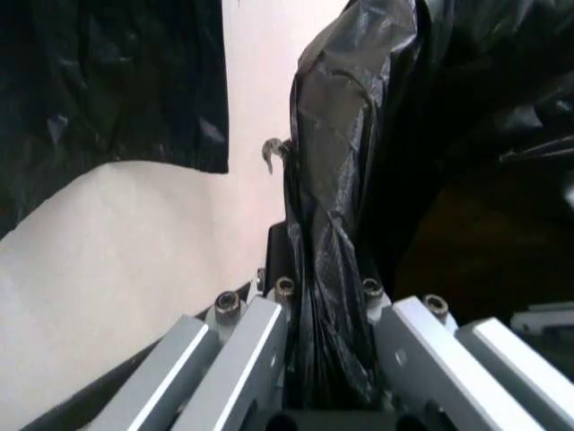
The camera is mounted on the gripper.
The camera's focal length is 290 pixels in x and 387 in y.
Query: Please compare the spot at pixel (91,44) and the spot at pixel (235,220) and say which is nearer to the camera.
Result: spot at pixel (91,44)
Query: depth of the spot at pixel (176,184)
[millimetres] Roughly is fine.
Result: 433
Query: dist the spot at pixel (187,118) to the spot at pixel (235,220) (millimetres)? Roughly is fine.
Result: 214
